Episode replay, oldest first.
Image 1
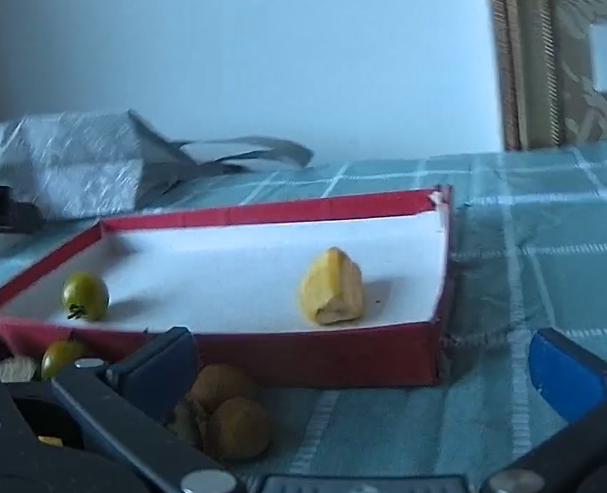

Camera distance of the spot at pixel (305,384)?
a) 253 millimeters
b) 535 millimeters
a
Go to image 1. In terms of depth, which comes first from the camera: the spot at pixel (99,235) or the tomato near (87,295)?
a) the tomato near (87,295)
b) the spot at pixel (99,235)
a
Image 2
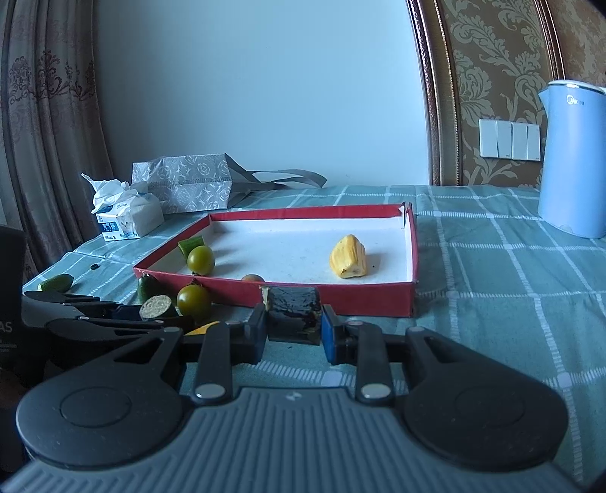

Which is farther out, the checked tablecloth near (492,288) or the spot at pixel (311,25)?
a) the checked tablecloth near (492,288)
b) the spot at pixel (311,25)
b
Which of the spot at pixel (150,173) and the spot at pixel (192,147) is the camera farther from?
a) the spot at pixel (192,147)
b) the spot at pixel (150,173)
a
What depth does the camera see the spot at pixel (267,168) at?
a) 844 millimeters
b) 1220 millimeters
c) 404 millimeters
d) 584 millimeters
a
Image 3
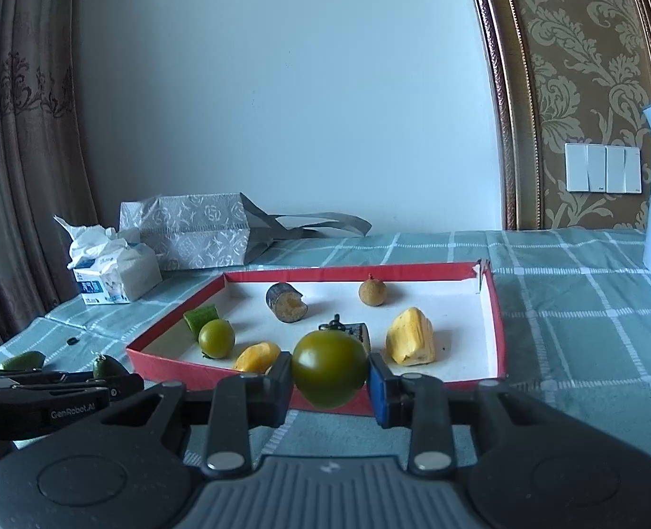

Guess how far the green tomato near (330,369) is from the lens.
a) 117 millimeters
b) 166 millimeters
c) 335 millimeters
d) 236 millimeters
a
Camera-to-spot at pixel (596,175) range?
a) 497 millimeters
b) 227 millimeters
a
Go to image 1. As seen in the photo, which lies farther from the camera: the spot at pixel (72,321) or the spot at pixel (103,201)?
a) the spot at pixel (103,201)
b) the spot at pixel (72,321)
a
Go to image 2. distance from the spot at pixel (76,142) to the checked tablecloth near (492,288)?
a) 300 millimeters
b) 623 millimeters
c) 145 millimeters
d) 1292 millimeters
d
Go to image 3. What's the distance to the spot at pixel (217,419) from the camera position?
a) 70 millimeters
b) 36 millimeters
a
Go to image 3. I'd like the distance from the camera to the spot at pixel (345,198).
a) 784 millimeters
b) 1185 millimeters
a
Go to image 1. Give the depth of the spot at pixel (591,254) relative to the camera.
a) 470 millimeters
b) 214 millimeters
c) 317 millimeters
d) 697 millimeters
c
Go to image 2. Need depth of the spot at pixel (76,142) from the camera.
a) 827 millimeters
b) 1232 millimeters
a
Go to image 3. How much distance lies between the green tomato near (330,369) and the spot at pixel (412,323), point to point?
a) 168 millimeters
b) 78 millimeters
a
